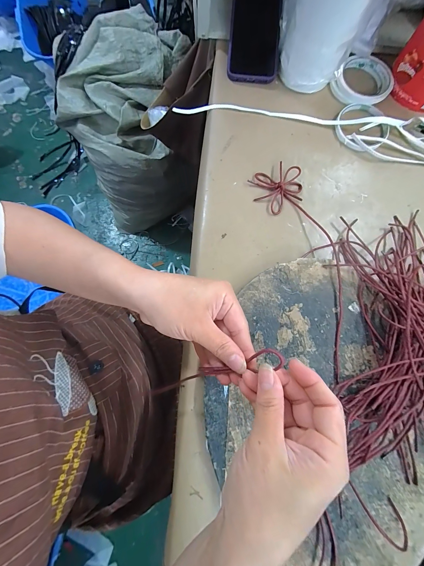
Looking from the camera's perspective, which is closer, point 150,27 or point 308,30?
point 308,30

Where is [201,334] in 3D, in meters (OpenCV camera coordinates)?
(-0.008, 0.043, 0.199)

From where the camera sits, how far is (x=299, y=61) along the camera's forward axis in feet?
1.09

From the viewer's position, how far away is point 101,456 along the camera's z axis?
0.938 ft

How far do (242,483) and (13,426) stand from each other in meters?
0.18

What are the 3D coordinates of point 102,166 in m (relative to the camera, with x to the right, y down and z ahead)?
(-0.337, -0.361, 0.712)

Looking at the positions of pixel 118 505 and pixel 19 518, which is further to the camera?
pixel 118 505

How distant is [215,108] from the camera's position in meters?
0.36

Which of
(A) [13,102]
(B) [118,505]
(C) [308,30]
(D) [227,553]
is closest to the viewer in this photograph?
(D) [227,553]

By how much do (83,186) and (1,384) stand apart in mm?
1076

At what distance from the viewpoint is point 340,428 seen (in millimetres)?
165

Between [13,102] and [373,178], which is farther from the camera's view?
[13,102]

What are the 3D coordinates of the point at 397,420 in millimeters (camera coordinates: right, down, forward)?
(204, 150, 266)

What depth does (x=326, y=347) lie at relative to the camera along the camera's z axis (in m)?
0.30

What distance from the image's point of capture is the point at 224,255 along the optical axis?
0.32m

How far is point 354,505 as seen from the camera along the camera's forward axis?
0.879ft

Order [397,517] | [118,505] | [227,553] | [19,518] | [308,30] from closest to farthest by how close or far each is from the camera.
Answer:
[227,553], [19,518], [397,517], [308,30], [118,505]

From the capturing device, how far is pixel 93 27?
634 millimetres

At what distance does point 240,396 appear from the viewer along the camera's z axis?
283mm

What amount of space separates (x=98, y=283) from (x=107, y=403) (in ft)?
0.59

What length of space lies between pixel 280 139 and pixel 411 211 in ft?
0.71

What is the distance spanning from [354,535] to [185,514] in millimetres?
183

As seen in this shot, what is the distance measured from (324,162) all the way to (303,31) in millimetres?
164
